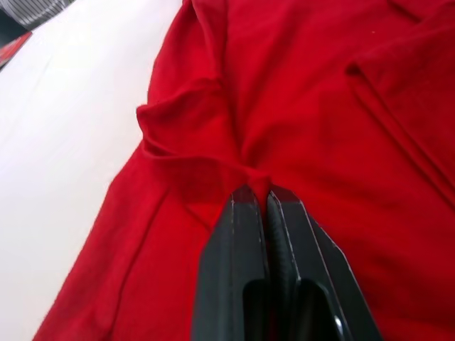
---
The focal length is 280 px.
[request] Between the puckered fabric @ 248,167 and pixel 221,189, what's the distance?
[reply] 14mm
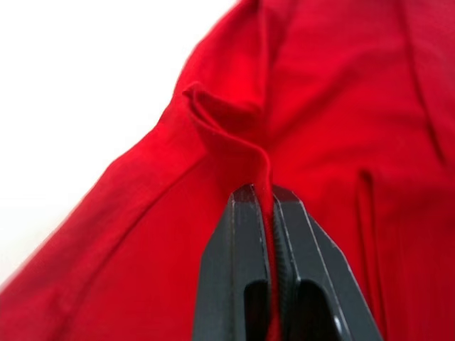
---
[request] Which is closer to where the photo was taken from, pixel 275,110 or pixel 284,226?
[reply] pixel 284,226
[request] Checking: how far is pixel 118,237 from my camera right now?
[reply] 98mm
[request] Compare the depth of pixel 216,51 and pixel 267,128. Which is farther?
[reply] pixel 216,51
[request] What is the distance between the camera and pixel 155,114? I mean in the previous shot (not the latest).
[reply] 149mm
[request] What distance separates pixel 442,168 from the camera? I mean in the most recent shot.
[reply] 124mm
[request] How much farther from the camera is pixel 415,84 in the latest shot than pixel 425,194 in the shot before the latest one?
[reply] 62mm
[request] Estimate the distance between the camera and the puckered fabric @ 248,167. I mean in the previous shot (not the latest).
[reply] 112mm
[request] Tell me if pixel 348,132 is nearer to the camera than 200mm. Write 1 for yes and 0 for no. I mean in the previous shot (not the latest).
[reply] 1
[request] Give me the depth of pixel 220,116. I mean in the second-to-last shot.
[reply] 138mm
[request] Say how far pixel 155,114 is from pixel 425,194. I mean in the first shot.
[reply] 124mm
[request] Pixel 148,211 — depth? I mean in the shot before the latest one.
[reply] 126mm
